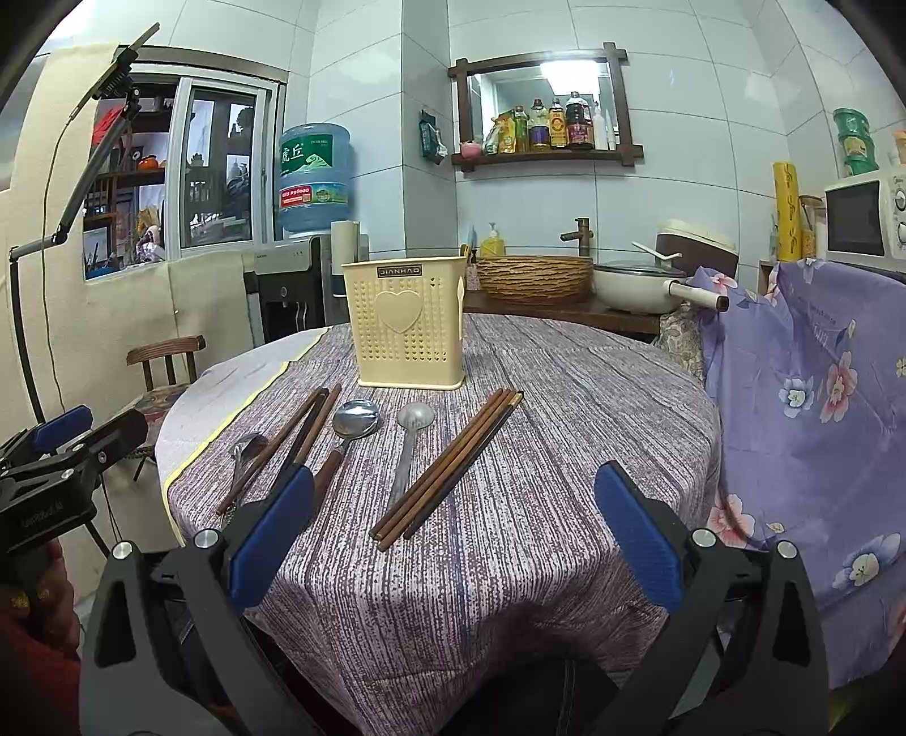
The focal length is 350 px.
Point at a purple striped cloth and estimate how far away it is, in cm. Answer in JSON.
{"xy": [514, 570], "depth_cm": 16.3}
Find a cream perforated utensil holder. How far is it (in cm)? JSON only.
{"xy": [407, 302], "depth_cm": 38.8}
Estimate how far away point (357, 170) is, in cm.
110.0
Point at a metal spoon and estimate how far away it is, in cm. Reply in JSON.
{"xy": [417, 415], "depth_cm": 32.9}
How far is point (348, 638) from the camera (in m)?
0.15
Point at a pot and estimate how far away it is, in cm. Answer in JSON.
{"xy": [630, 287], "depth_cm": 79.5}
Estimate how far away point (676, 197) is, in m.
1.00
